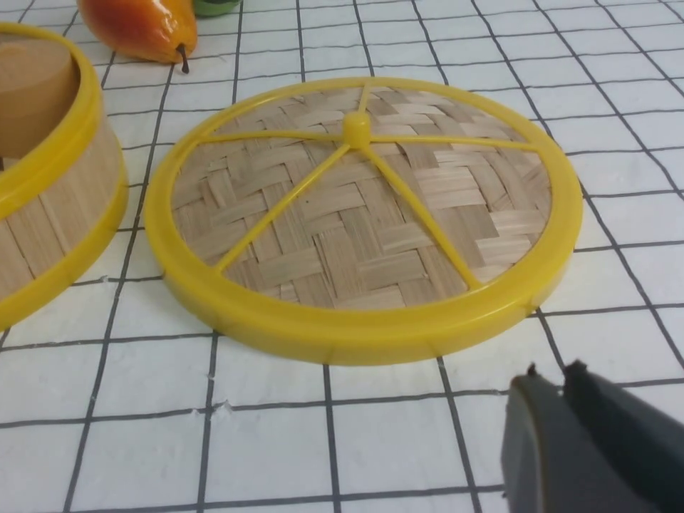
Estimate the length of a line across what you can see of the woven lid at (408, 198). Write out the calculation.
Physical span: about 18.5 cm
Endpoints: (172, 198), (551, 198)
Apparent span = 551 - 172 = 379 px
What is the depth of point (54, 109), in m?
0.339
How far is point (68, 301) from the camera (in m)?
0.305
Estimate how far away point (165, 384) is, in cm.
26.5
